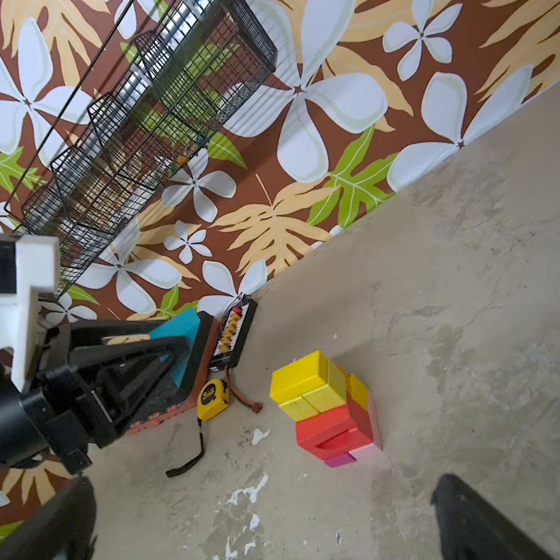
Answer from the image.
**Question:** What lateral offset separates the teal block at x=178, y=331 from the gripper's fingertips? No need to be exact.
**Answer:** Left by 64 mm

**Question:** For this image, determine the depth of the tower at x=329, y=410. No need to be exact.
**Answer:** 321 mm

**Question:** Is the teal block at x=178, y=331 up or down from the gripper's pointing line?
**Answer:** Down

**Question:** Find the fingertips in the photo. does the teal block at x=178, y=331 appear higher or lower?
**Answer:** Higher

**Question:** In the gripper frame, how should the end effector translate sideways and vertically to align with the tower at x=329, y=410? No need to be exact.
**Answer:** Right by 66 mm and down by 142 mm

